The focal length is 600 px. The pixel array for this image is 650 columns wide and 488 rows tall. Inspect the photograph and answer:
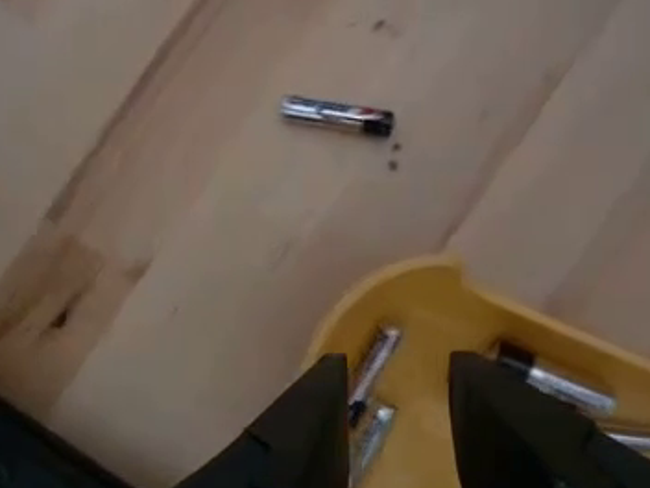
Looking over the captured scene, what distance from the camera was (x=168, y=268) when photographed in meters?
0.240

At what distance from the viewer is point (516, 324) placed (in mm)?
218

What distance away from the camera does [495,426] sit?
3.06 inches

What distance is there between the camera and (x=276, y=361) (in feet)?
0.784

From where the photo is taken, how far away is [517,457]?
7.1cm

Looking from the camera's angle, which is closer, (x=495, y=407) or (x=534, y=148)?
(x=495, y=407)

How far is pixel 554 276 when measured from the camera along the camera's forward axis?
238 mm

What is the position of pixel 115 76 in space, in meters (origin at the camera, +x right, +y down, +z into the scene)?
(-0.083, -0.066, 0.242)

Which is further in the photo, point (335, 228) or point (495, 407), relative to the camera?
point (335, 228)

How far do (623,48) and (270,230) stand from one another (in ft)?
0.519

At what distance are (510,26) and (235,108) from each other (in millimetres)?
114

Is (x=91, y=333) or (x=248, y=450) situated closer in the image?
(x=248, y=450)

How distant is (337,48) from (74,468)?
0.627 feet

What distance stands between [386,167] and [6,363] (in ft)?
0.565

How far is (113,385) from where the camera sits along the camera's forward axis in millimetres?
239

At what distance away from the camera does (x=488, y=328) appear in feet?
0.754

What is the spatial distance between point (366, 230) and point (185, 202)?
0.073 metres

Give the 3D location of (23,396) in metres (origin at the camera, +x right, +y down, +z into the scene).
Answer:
(-0.122, 0.062, 0.240)

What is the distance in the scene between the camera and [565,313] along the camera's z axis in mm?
237

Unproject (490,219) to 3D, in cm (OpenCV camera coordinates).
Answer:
(6.6, -1.0, 23.9)

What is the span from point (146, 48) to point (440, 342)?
164 millimetres
